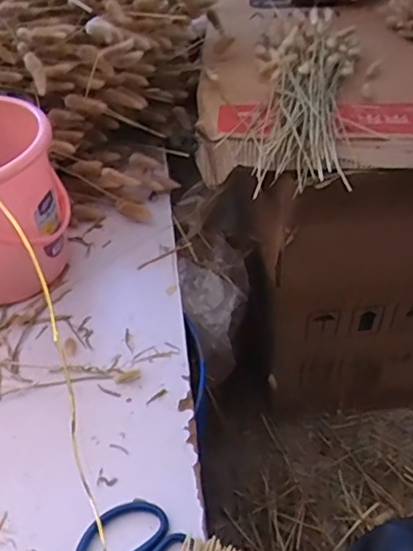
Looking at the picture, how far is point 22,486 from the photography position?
0.528 metres

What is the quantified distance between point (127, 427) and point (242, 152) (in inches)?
14.78

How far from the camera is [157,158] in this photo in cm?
92.1

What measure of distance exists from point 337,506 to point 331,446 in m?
0.123

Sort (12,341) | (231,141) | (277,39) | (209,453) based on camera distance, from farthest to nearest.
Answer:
(209,453) > (277,39) > (231,141) > (12,341)

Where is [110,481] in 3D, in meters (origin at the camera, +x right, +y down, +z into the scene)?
(-0.094, 0.201, 0.524)

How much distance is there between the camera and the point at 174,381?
0.608 meters

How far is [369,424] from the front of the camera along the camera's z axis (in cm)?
104.1

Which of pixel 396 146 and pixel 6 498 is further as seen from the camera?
pixel 396 146

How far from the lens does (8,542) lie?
488 mm

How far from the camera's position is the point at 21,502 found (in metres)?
0.515

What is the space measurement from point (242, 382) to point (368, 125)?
0.528 m

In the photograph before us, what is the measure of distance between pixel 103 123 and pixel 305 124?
1.059 feet

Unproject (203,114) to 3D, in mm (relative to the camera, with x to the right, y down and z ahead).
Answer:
(-3, -228, 815)

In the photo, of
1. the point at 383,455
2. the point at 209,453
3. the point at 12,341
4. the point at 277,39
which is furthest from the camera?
the point at 209,453

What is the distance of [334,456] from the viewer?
100.2 cm

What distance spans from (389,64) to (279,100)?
1.091 ft

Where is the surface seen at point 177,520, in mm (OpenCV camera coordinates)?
(-27, 225, 492)

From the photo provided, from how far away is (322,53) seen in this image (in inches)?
31.63

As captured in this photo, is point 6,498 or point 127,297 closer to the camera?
point 6,498

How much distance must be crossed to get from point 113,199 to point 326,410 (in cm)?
56.0

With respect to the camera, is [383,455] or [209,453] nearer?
[383,455]

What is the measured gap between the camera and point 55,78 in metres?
0.788
